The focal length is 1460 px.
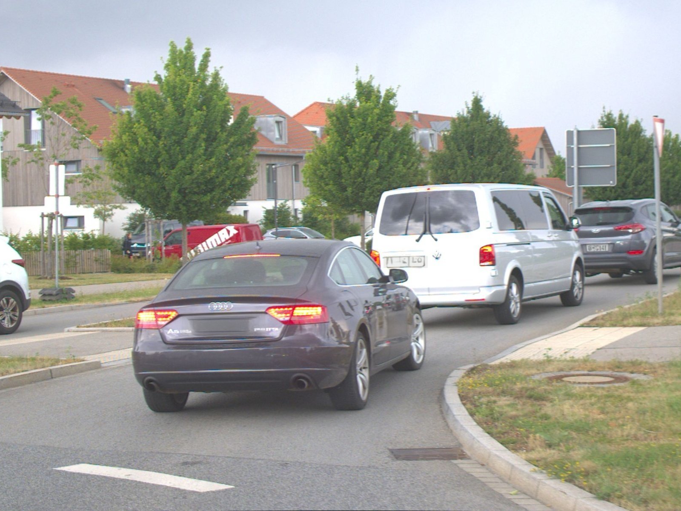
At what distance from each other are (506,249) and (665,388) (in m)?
7.54

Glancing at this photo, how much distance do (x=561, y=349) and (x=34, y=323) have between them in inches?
444

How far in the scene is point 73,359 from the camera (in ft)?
53.7

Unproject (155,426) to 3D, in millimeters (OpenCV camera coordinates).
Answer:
(-1478, 1351, 11647)

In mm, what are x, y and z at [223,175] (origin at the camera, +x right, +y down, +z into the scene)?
(-3245, -2214, 40527)

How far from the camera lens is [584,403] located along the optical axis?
1126 centimetres

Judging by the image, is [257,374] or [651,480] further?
[257,374]

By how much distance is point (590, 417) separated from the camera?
1053 centimetres

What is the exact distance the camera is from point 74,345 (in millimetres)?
18849

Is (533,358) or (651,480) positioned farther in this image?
(533,358)

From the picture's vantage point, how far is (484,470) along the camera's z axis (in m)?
9.13

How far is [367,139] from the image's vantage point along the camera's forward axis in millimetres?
52084

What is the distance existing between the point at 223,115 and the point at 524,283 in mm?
22284

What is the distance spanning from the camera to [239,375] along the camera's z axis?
1094cm

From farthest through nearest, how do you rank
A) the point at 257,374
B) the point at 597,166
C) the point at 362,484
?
the point at 597,166 > the point at 257,374 > the point at 362,484

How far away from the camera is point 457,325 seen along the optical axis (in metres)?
20.3

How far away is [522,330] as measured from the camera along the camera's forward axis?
1908cm

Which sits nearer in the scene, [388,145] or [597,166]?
[388,145]

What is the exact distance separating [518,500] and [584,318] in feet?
42.5

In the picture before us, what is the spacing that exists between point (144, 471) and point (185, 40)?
33431mm

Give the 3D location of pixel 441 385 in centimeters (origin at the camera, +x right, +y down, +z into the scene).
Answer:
(94, 120, 1358)

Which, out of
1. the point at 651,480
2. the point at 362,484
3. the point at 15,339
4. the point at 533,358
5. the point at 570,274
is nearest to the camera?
the point at 651,480

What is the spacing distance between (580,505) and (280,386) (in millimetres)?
3783
